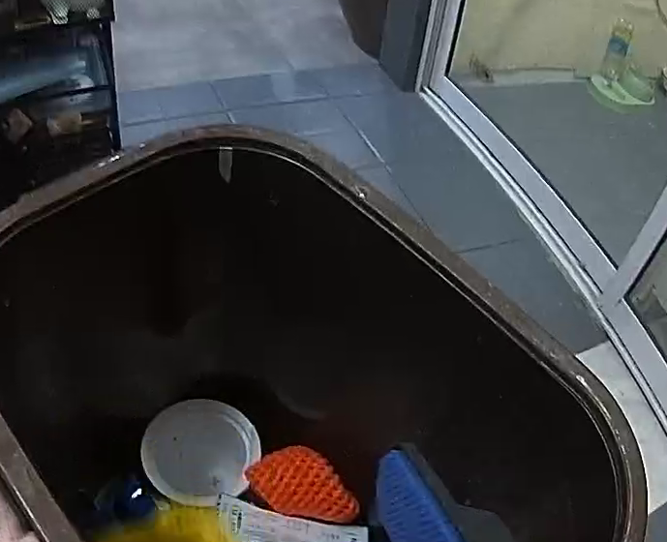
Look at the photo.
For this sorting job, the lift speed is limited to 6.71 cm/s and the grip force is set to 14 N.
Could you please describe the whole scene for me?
The camera looks down into a dark brown bin that holds a few colourful items near the bottom of the view. Around the bin there is a tiled floor, with a dark shelf at the upper left and a glass panel in a metal frame on the right.
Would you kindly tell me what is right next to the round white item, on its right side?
An orange object with a bumpty, woven-looking texture is right next to it.
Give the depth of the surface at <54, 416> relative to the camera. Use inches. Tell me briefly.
13.1 inches.
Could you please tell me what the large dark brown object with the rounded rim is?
A bin
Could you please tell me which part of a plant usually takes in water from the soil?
The roots usually take in water from the soil.
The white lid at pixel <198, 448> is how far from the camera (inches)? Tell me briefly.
Maybe 17.6 inches.
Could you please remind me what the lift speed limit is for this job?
The lift speed limit is 6.71 cm/s.
